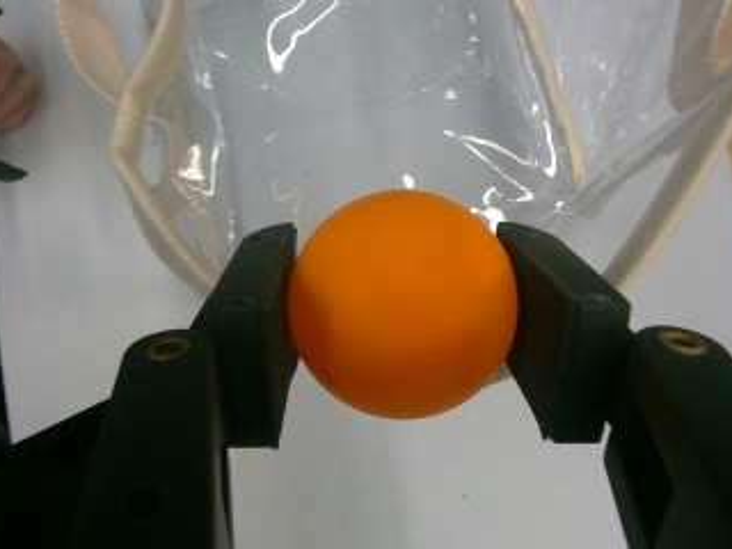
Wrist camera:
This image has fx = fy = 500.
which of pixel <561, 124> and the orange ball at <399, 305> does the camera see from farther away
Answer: pixel <561, 124>
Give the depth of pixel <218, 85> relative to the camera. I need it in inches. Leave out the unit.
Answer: 13.7
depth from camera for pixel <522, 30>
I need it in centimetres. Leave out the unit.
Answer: 32.4
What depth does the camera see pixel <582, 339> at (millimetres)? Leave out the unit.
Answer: 76
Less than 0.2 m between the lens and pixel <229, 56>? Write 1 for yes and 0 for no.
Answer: 0
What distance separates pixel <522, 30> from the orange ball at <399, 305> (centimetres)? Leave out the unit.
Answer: 30.6
